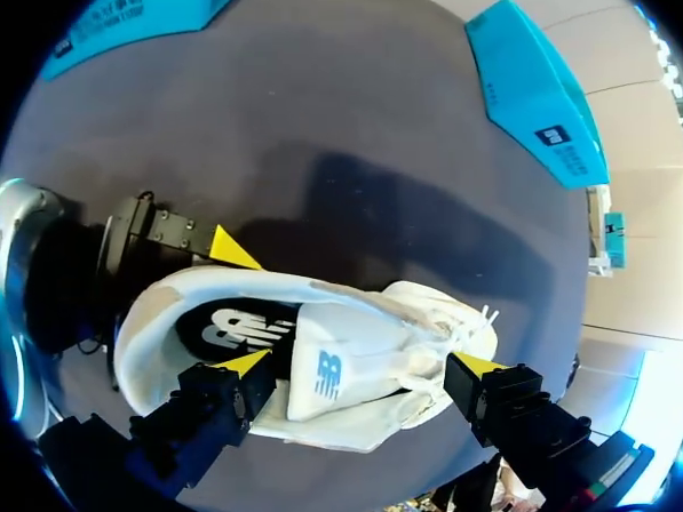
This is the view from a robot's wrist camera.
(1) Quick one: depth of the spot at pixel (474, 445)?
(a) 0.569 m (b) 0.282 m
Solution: b
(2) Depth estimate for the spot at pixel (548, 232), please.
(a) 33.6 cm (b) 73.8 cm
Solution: a
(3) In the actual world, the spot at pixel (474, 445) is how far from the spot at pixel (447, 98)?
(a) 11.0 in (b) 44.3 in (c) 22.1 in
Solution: c
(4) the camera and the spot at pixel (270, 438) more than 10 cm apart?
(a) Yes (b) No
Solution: a
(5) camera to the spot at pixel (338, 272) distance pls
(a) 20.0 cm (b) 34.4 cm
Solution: a
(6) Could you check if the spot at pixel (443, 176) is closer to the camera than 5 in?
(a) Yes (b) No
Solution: b
